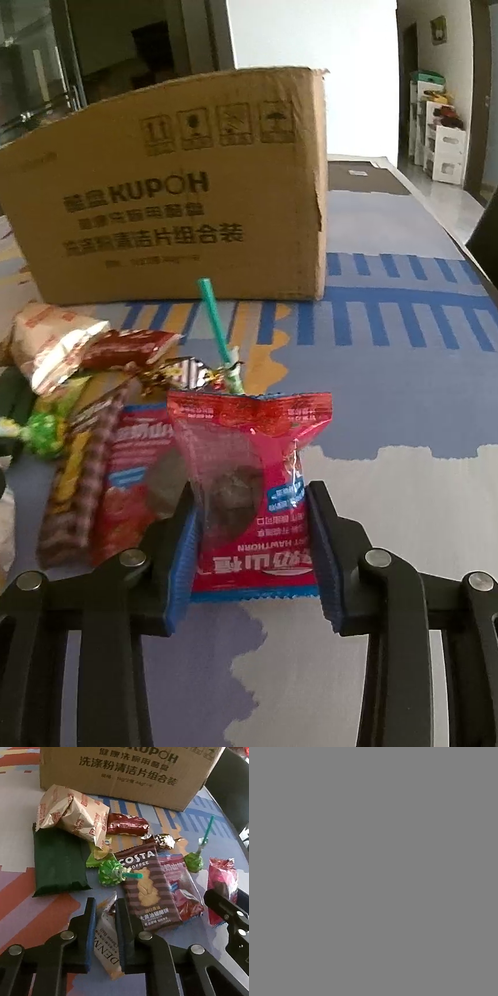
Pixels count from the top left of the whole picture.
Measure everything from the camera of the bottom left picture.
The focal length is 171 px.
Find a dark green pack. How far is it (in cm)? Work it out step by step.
Pixel: (58, 865)
Edge pixels: (34, 862), (86, 861)
Size in pixels = √((86 − 34)² + (862 − 861)²) = 52 px
Actual size ≈ 5.0 cm
Depth = focal length × actual size ÷ size in pixels = 171 × 5.0 ÷ 52 = 16.4 cm
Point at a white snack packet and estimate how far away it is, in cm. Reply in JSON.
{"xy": [108, 938], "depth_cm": 11.3}
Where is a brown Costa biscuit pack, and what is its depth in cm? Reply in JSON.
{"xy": [147, 891], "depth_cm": 15.3}
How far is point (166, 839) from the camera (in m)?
0.190
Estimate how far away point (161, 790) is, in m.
0.223
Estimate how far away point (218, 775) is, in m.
0.579
